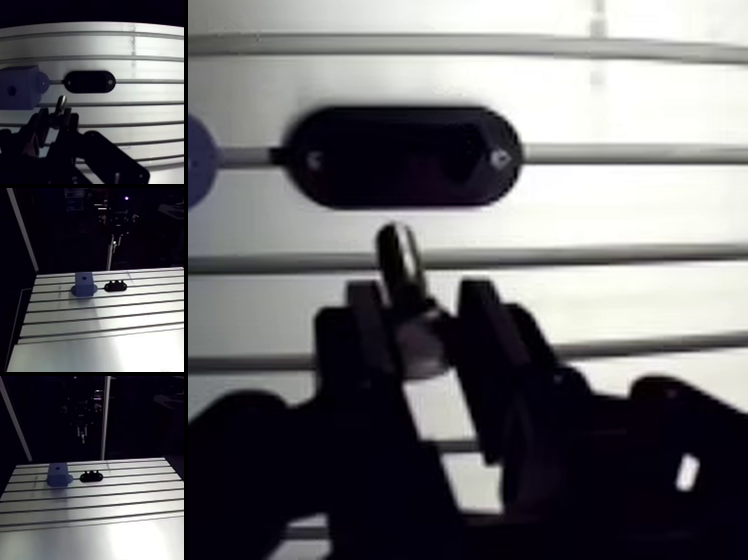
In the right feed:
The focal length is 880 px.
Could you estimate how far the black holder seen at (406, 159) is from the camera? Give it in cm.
It's about 37.9 cm away.
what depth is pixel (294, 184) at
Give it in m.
The camera is 0.384 m from pixel (294, 184).
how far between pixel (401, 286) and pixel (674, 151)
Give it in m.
That's roughly 0.273 m.
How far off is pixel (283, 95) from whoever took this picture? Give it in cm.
37.1 cm from the camera.
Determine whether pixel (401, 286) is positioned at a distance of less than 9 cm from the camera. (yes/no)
no
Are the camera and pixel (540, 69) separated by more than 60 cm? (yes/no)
no
